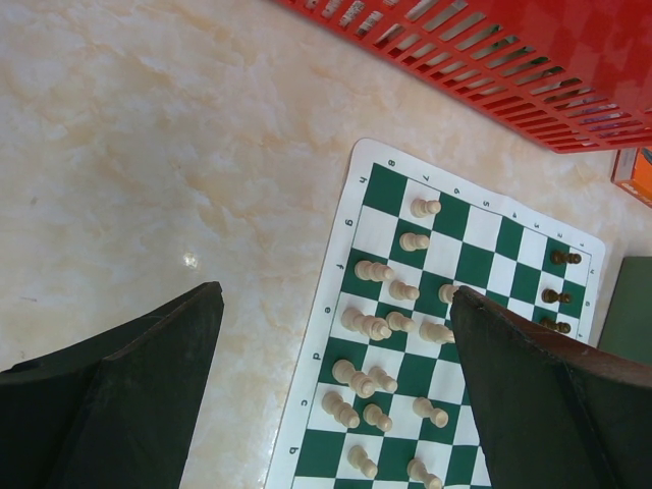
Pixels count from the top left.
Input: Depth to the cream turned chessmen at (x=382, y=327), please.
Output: 11.0 inches
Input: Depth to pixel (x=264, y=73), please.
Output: 11.8 inches
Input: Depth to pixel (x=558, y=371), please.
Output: 3.0 inches
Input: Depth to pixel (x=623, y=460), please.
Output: 2.4 inches
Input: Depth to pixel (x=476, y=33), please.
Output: 10.3 inches
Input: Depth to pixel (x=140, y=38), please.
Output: 10.5 inches
